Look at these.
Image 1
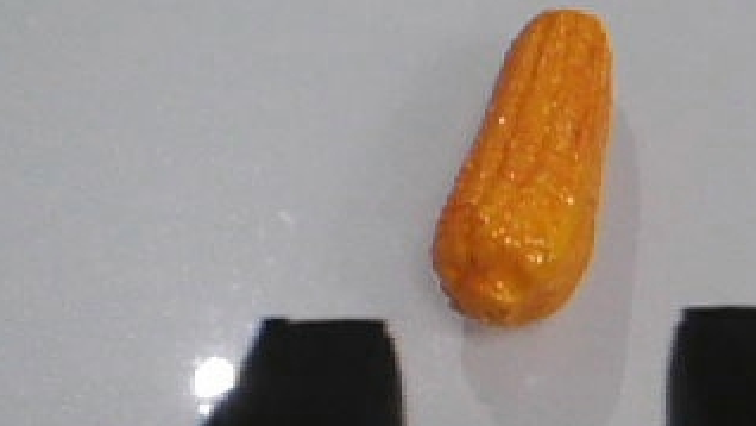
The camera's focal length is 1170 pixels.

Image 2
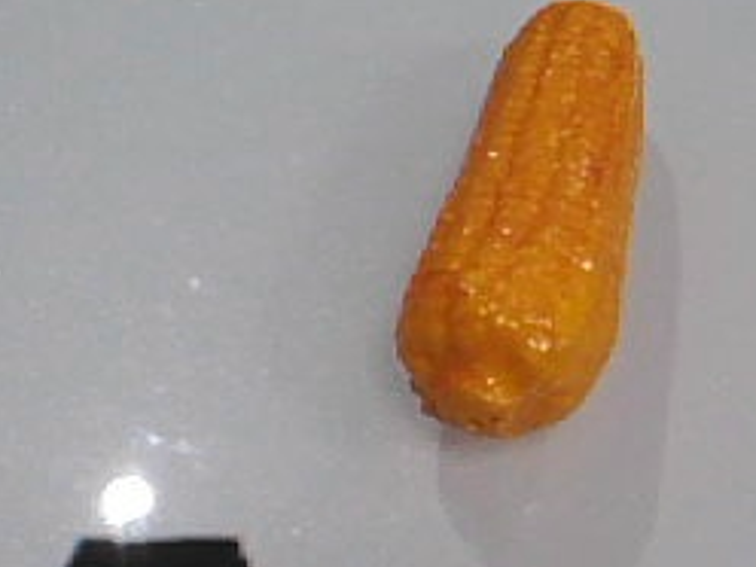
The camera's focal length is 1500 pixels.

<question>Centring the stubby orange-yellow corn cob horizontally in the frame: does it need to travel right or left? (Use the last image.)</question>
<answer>left</answer>
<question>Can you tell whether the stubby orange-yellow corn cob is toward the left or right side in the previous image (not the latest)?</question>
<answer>right</answer>
